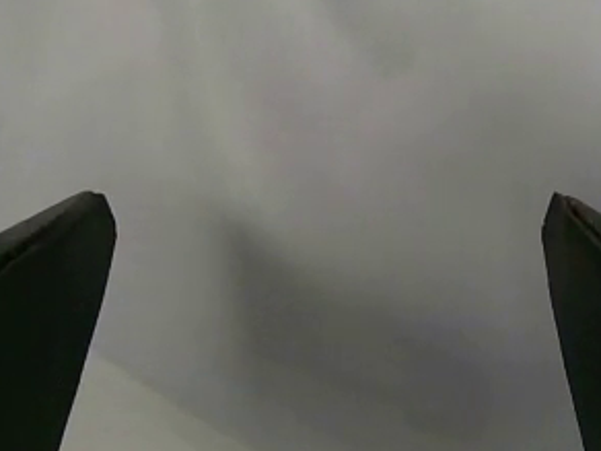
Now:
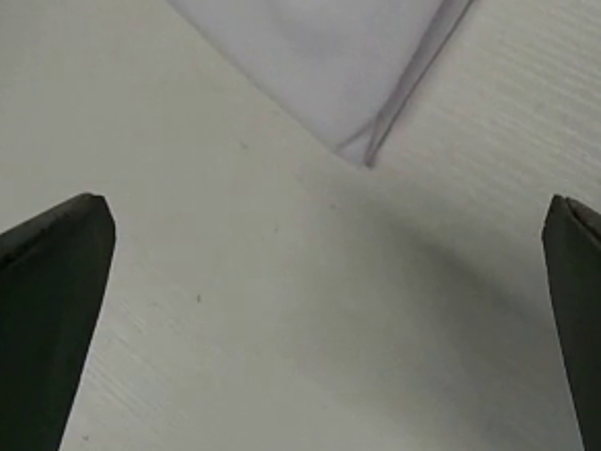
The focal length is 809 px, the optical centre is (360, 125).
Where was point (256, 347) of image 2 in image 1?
out of view
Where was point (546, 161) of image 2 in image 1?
out of view
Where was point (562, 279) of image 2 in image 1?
on the gripper
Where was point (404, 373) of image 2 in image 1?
out of view
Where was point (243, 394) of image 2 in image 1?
out of view
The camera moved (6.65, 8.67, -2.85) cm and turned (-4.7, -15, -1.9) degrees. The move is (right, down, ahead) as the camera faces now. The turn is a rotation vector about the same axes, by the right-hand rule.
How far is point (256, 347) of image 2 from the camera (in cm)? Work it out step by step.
Match in image 1: out of view, so can't triangulate
Estimated depth ≈ 27.8 cm
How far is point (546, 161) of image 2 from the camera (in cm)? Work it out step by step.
Match in image 1: out of view, so can't triangulate
Estimated depth ≈ 21.4 cm
